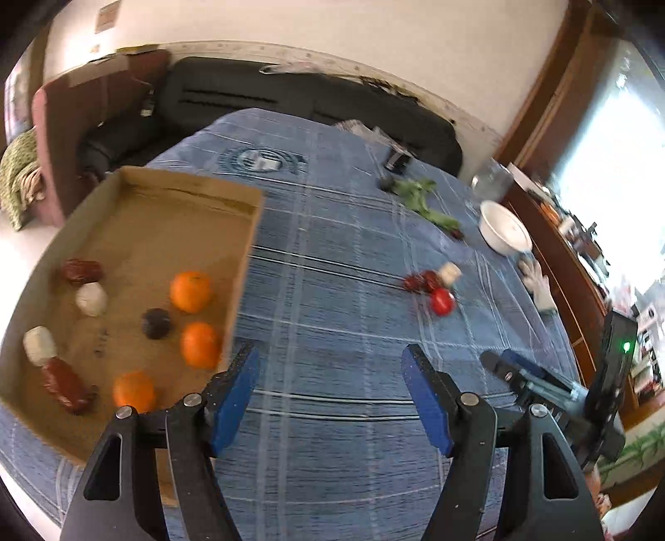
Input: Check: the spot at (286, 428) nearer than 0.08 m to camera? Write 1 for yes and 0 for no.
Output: 0
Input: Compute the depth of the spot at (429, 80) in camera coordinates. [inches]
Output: 42.9 in
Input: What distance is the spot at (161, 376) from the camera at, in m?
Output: 0.149 m
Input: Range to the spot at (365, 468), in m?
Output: 0.158 m
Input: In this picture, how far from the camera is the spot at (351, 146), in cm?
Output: 57.0 cm
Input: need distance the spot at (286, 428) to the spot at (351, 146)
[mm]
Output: 603 mm
